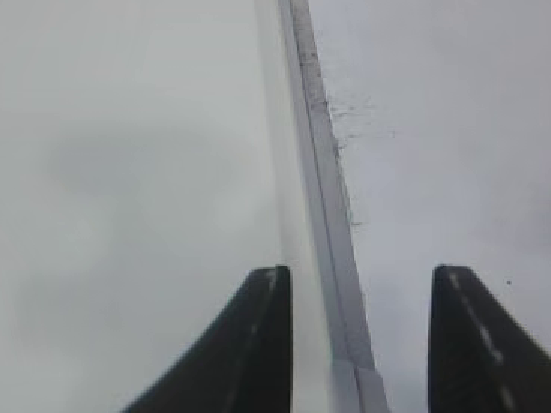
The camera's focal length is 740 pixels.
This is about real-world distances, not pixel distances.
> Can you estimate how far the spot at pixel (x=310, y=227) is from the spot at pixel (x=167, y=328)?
8 centimetres
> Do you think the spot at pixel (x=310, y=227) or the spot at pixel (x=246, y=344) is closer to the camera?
The spot at pixel (x=246, y=344)
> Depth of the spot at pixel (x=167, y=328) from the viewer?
34 centimetres
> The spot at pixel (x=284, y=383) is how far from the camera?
11 centimetres
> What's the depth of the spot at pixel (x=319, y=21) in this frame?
44 centimetres
